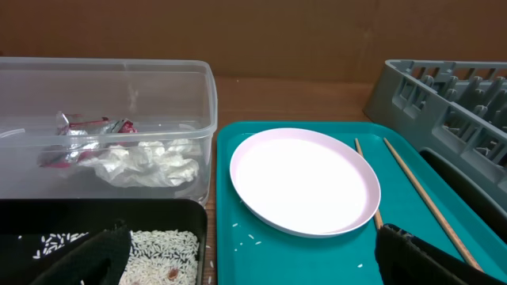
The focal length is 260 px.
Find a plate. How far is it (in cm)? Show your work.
Pixel: (305, 181)
Edge pixels: (230, 164), (379, 201)
Size in the image = √((379 − 230)² + (201 − 164)²) = 154 px
Physical size ≈ 18.2 cm
Distance from the camera = focal length × physical size ÷ size in the image = 260 × 18.2 ÷ 154 = 30.7 cm
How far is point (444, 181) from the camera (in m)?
0.351
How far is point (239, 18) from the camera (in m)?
0.533
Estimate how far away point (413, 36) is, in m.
0.583
